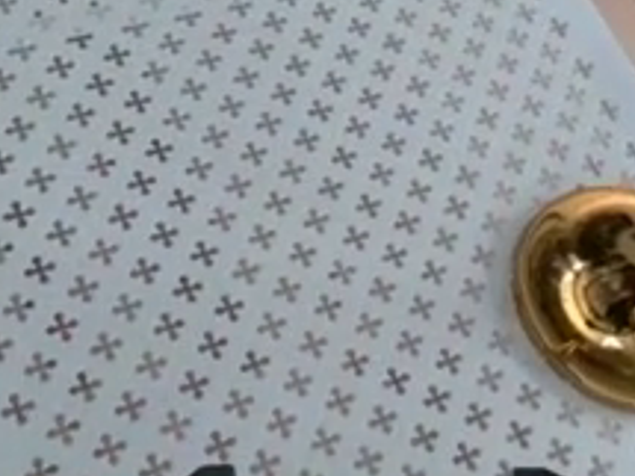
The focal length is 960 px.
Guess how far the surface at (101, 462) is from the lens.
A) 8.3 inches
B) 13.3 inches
A
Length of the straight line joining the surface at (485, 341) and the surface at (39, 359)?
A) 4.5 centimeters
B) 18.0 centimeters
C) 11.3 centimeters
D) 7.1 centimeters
C
